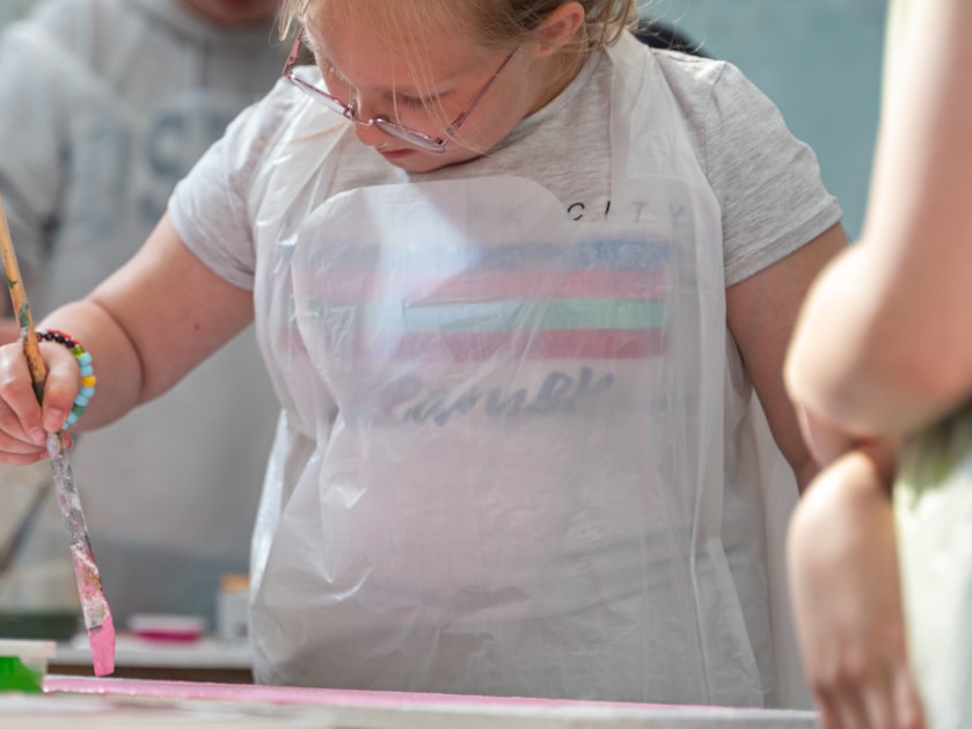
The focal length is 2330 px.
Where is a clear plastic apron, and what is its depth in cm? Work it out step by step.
Pixel: (508, 435)
Opposite edges: (474, 179), (541, 695)
Size in pixels = sqrt((541 - 474)^2 + (695 - 179)^2) = 520 px
Actual size ≈ 27.3 cm
Distance = focal length * actual size / size in pixels = 2330 * 27.3 / 520 = 122.3 cm
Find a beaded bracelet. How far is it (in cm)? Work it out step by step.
Pixel: (82, 370)
Opposite edges: (63, 333), (82, 415)
Size in pixels = sqrt((82 - 63)^2 + (415 - 333)^2) = 84 px
Actual size ≈ 4.6 cm
Distance = focal length * actual size / size in pixels = 2330 * 4.6 / 84 = 127.6 cm
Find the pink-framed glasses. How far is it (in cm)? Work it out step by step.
Pixel: (381, 122)
Opposite edges: (284, 80), (462, 122)
Size in pixels = sqrt((462 - 284)^2 + (122 - 80)^2) = 183 px
Actual size ≈ 9.7 cm
Distance = focal length * actual size / size in pixels = 2330 * 9.7 / 183 = 123.5 cm
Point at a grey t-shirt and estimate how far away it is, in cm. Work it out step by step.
Pixel: (548, 159)
Opposite edges: (181, 181), (815, 159)
Size in pixels = sqrt((815 - 181)^2 + (181 - 159)^2) = 634 px
Actual size ≈ 34.3 cm
Distance = focal length * actual size / size in pixels = 2330 * 34.3 / 634 = 126.1 cm
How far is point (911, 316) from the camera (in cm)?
87.5
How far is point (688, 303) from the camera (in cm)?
121.8
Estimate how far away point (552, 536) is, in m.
1.20
